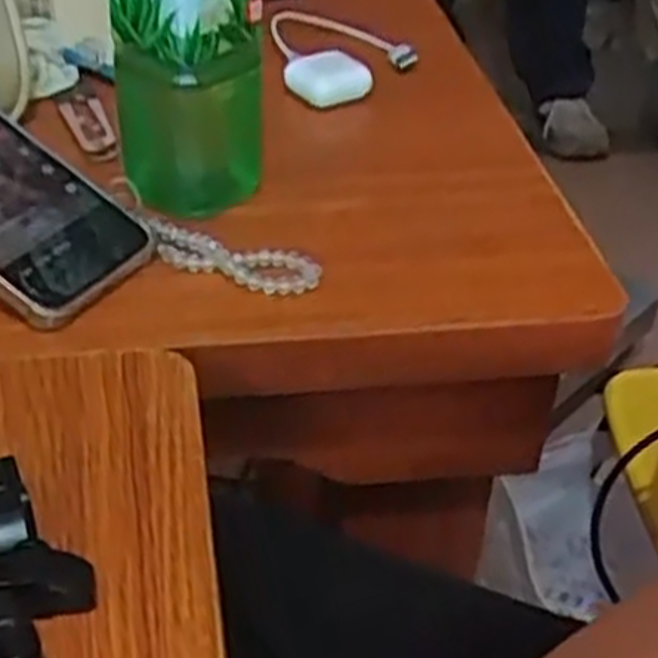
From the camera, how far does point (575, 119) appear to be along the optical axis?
69.89 inches

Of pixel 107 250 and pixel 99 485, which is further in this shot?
pixel 107 250

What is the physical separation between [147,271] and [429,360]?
0.136 meters

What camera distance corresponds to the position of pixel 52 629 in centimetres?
35.4

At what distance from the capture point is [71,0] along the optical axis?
66.0cm

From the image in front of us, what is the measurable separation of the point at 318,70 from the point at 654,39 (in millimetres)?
1559

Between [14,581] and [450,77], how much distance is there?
44.1 centimetres

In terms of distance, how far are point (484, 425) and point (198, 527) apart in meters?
0.215

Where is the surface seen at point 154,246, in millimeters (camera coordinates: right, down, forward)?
(-83, -39, 524)

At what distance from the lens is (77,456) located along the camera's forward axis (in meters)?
0.415

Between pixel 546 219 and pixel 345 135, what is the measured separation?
0.432 feet

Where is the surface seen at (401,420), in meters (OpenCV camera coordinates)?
(0.036, 0.046, 0.552)

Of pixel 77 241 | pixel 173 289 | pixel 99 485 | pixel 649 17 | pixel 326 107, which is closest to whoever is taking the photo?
pixel 99 485

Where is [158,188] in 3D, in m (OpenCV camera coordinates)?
(-0.087, -0.071, 0.566)

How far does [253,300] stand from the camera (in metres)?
0.502

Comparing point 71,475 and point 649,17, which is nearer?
point 71,475

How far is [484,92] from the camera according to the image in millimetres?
659

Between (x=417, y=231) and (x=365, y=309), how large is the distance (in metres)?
0.071

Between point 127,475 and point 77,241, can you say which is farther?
point 77,241

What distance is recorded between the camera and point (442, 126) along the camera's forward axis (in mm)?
639

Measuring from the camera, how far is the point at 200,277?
0.515m

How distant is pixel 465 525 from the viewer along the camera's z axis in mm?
610

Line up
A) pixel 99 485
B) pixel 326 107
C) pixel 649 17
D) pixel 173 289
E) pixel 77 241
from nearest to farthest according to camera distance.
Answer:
1. pixel 99 485
2. pixel 173 289
3. pixel 77 241
4. pixel 326 107
5. pixel 649 17
